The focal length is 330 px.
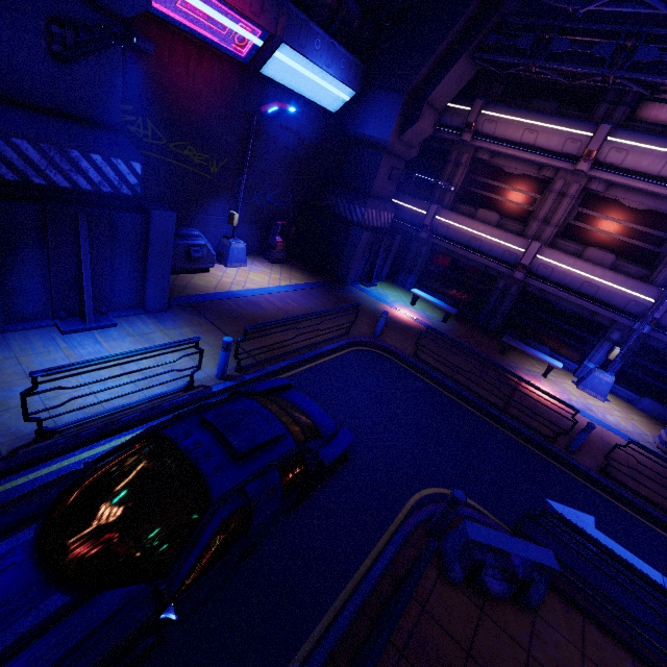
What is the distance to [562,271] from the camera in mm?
14211

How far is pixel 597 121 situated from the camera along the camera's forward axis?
13.2 metres

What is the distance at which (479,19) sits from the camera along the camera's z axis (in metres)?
12.1

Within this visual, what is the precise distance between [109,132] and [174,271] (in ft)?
16.2

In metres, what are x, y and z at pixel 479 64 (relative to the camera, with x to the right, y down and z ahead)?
(5.87, -10.80, 13.38)

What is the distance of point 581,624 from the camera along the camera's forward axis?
208 inches

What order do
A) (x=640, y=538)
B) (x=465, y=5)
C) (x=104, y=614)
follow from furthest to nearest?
(x=465, y=5)
(x=640, y=538)
(x=104, y=614)

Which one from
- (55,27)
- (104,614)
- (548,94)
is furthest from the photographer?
(548,94)

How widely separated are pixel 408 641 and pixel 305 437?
292cm

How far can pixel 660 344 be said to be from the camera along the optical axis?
1355cm

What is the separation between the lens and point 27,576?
3.00 meters

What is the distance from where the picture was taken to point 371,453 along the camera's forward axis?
7.39 m

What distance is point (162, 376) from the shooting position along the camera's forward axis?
23.5 feet

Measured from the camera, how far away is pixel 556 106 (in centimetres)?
1407

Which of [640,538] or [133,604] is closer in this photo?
[133,604]

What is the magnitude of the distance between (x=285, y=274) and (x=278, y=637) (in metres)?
12.9

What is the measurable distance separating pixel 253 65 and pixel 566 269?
14.4m

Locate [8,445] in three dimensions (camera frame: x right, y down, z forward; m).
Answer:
(-4.83, 1.67, 4.96)

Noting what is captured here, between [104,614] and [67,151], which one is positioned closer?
[104,614]

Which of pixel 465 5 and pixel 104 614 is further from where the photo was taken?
pixel 465 5

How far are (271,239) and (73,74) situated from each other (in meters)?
9.35

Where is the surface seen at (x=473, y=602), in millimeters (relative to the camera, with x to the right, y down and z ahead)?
(2131, 4096, 5070)

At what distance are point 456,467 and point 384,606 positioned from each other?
3.96 meters
